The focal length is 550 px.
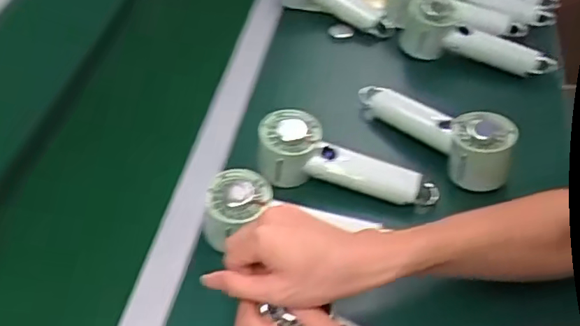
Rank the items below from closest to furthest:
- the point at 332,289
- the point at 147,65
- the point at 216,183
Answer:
the point at 332,289 < the point at 216,183 < the point at 147,65

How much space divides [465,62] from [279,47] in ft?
0.861

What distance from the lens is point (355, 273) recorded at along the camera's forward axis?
0.428 meters

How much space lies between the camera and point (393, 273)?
0.435 metres

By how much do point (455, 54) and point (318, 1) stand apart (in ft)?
0.737

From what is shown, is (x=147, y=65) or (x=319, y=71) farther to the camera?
(x=147, y=65)

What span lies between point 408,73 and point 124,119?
118.0 cm

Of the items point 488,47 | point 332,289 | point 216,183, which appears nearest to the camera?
point 332,289

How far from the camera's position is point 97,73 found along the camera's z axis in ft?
5.073

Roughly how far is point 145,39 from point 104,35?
0.107 metres

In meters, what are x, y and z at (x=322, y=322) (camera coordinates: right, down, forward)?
(0.026, 0.126, 0.439)

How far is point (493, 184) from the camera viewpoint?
0.605 metres

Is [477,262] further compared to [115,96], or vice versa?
[115,96]

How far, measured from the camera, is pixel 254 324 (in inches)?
16.78

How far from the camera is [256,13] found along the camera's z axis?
36.92 inches

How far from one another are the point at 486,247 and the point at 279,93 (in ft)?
1.365

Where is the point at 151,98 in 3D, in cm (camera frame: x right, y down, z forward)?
(-42.5, -19.8, 169.8)

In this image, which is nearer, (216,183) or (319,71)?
(216,183)

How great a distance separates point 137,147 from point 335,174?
1.351 metres

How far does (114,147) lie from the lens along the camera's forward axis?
1816 mm

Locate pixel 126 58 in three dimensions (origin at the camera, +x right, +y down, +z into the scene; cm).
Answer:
(-45.2, -28.9, 153.5)

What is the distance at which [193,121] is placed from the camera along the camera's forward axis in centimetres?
184.5

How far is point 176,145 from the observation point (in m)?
1.899
